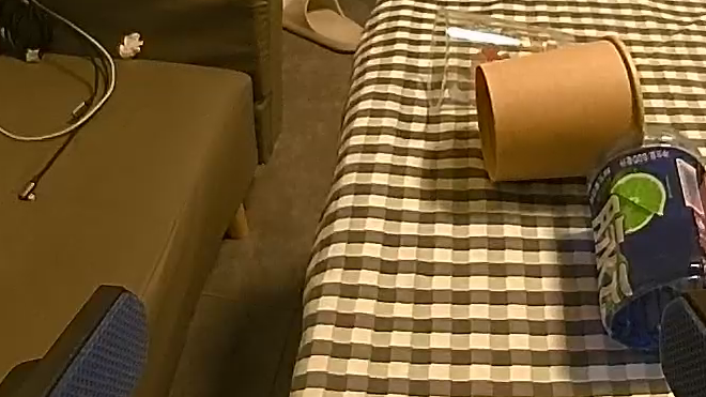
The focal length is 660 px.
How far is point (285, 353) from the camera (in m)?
0.88
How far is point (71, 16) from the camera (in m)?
0.91
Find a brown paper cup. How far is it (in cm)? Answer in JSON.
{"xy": [554, 109], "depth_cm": 36.7}
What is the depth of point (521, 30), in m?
0.56
